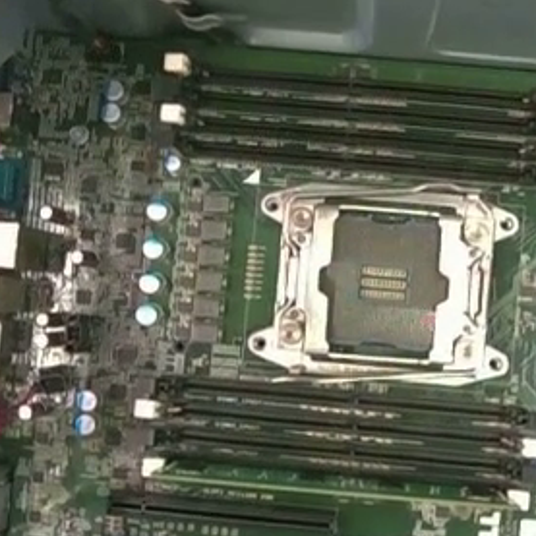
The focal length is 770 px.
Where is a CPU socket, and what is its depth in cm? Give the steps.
Location: (384, 268)
Opposite edges: (279, 279), (490, 287)
Size in the image = √((490 − 279)² + (287 − 279)²) = 211 px
Physical size ≈ 8.4 cm
Depth = focal length × physical size / size in the image = 770 × 8.4 / 211 = 30.7 cm
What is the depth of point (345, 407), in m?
0.30
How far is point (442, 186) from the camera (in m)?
0.30
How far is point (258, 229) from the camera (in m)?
0.31
